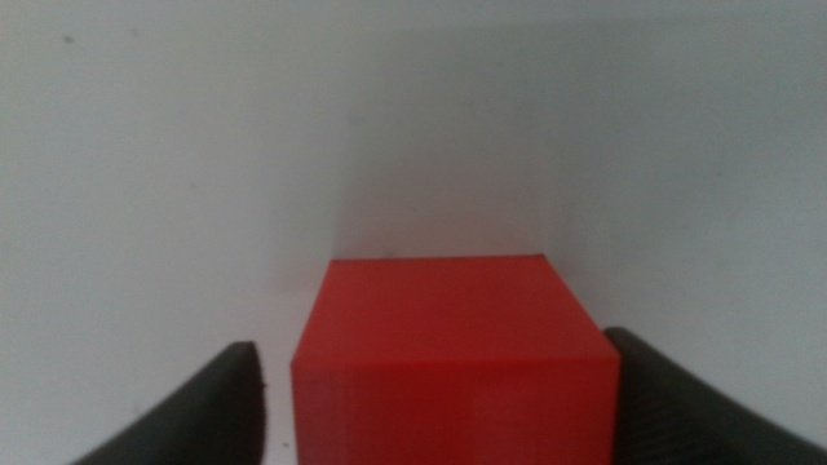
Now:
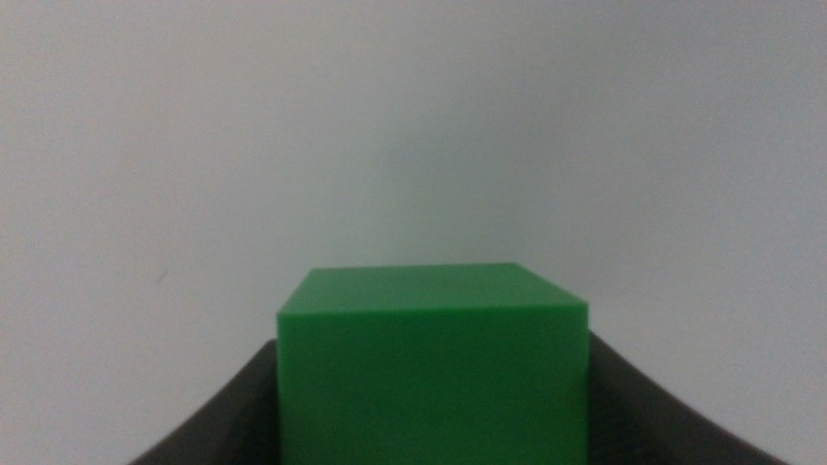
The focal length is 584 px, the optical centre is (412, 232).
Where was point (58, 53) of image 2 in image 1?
out of view
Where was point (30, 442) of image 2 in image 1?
[642, 44]
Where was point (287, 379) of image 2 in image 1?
on the gripper
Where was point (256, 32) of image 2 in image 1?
out of view
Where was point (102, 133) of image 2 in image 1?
out of view
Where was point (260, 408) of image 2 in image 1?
on the gripper
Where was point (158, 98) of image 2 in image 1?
out of view
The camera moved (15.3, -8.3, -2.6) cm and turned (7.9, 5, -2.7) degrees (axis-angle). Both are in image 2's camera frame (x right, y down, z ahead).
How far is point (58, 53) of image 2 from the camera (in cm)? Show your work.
In image 1: out of view, so can't triangulate
Depth by eye ≈ 16.3 cm
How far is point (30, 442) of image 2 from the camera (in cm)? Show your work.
In image 1: (642, 44)
Lens distortion: small
Without the rotation = (642, 44) rotated by (-7.9, -5, 2.7) degrees = (585, 143)
Disparity in x = 585 − 30 = 555 px
Pixels from centre = 585 − 412 = 173 px
Depth = (focal length × move right − pixels from centre × move ahead) / disparity = (584 × 15.3 − 173 × (-2.6)) / 555 = (8935.2 − (-449.8)) / 555 = 9385 / 555 = 16.9 cm
